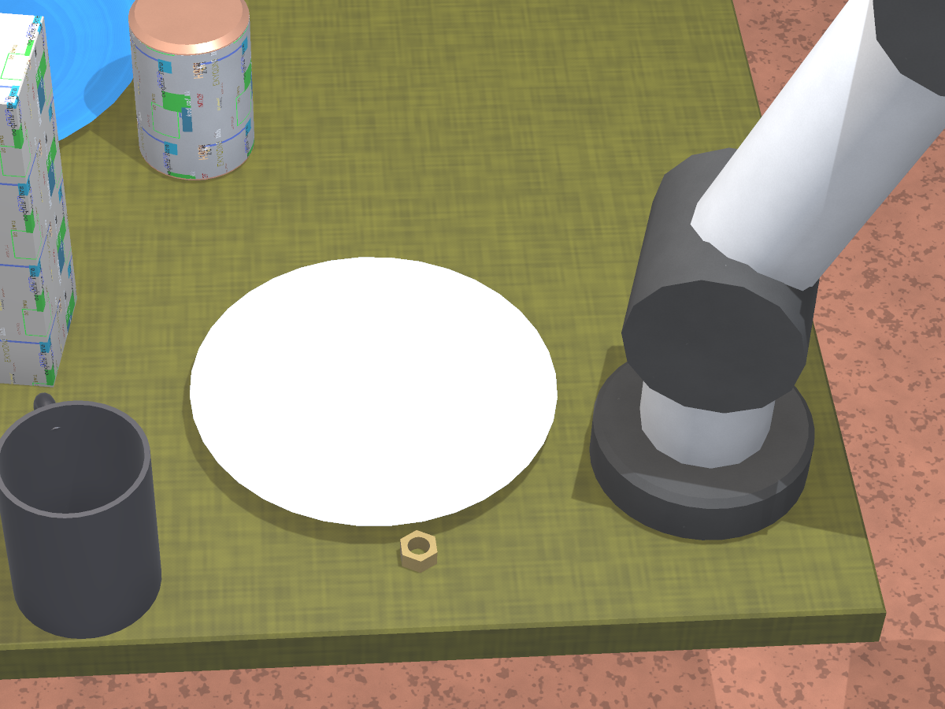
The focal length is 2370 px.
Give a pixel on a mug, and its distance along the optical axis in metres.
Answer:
[86,550], 1.203 metres

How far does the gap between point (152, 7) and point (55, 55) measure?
155mm

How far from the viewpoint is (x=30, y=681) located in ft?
6.480

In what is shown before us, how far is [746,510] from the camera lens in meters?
1.298

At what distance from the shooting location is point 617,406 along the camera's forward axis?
1.337 metres

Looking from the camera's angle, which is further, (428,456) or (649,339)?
(428,456)

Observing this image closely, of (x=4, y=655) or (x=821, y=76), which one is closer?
(x=821, y=76)

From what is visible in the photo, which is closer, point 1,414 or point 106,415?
point 106,415

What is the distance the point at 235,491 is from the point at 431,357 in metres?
0.151

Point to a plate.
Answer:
(373, 391)

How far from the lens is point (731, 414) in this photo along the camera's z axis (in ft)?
4.193

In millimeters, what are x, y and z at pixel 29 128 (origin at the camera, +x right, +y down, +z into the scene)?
(-236, -120, 1260)

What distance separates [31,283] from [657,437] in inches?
14.11

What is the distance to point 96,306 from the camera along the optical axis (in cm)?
142.6

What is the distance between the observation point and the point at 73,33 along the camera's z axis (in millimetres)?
1594

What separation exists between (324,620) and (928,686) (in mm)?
882

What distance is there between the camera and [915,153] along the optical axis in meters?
1.134

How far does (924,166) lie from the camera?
246.6 cm

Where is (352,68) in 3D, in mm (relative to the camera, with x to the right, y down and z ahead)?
(-81, -192, 1589)
